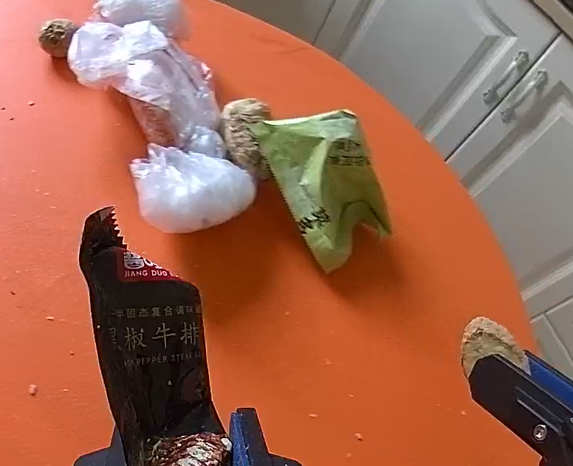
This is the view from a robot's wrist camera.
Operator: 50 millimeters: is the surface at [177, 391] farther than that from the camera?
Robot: yes
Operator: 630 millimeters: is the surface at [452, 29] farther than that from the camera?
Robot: yes
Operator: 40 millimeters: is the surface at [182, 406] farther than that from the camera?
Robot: yes
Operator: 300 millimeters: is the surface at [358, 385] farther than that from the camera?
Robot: no
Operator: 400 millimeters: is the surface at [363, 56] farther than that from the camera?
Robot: yes
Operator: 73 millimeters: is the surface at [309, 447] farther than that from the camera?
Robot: yes
